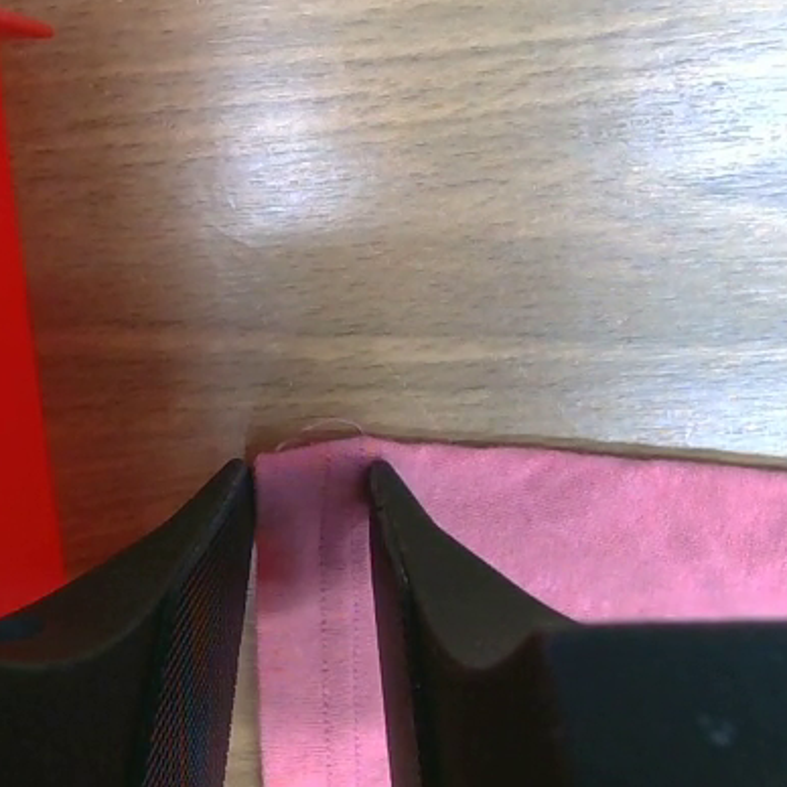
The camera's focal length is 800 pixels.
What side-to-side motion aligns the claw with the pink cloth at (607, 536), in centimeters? 5.8 centimeters to the right
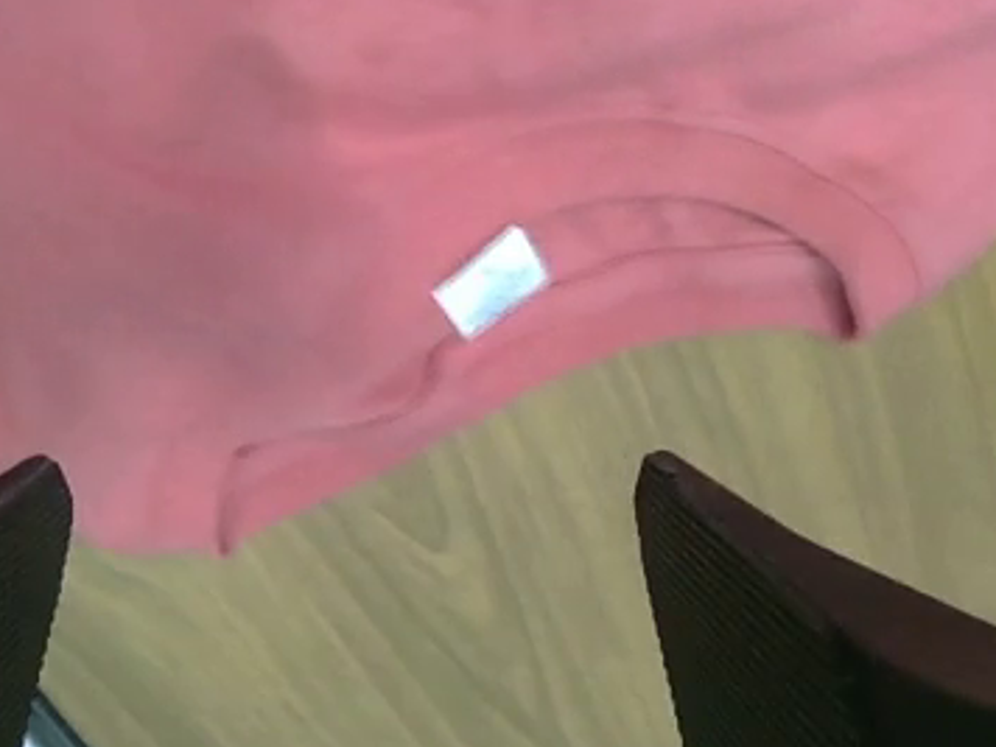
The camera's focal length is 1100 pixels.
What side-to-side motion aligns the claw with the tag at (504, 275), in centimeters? 3.6 centimeters to the right
